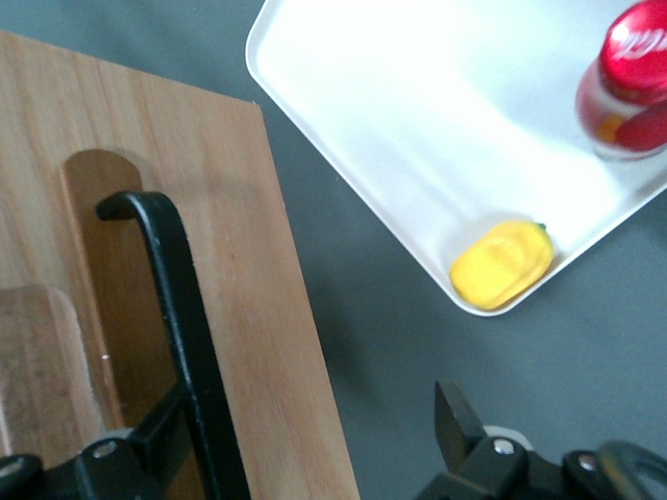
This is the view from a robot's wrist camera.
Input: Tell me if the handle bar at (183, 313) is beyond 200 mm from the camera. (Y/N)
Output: N.
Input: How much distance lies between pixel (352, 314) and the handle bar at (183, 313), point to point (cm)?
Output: Looks like 29.6 cm.
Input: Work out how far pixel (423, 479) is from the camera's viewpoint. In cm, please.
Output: Maybe 38.7 cm.
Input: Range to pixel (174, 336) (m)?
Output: Pixel (174, 336) sits about 0.122 m away.
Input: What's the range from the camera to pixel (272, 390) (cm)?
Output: Maybe 20.0 cm.
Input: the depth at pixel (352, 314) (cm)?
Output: Looks like 41.0 cm.
